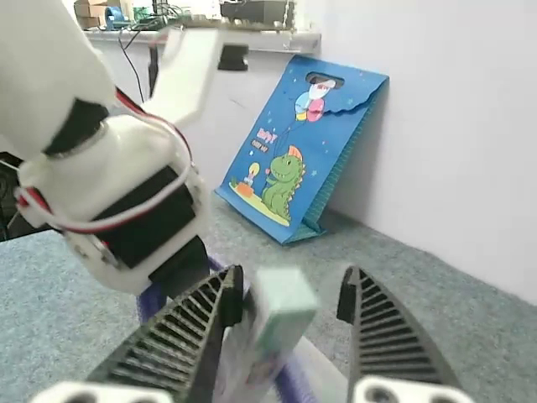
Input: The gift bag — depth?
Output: 56.7 cm.
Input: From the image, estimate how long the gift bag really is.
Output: 26.8 cm.
